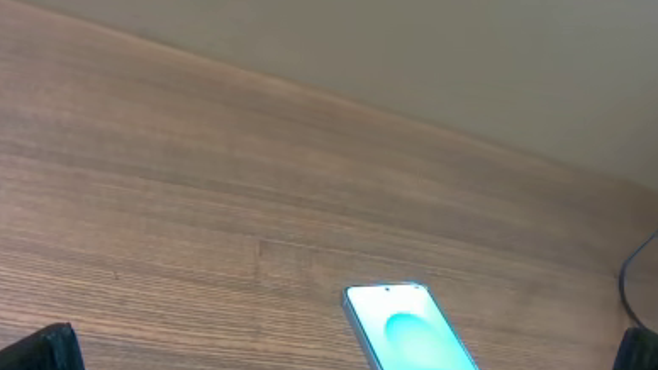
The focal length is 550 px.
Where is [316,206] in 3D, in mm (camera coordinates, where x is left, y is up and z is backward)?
(10, -17, -448)

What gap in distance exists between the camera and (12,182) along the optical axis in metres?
0.349

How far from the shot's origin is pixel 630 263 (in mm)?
570

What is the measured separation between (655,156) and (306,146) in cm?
55.1

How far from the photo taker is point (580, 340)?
1.409 ft

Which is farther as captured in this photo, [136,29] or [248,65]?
[248,65]

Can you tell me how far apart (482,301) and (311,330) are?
0.155 metres

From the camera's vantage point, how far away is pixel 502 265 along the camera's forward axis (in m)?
0.476

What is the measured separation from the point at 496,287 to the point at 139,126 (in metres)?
0.316

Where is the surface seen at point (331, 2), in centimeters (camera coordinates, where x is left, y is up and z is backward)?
(-0.3, 19.5, -58.1)

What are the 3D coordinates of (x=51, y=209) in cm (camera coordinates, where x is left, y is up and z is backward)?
(16.8, -1.5, -34.2)

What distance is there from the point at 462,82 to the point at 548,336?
0.339m

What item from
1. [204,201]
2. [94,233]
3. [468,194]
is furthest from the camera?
[468,194]

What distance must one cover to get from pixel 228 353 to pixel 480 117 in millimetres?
492

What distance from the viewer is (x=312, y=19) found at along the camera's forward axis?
589 mm

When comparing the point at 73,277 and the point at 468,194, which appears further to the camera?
the point at 468,194

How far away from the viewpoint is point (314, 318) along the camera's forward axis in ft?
1.143

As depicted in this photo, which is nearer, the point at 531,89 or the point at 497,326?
the point at 497,326

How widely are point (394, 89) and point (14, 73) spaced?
15.34 inches

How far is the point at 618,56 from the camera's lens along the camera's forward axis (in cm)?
65.9

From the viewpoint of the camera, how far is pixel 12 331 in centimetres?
27.1

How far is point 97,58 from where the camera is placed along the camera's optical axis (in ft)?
1.673

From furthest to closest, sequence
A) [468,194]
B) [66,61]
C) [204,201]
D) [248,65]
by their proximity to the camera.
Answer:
[248,65], [468,194], [66,61], [204,201]
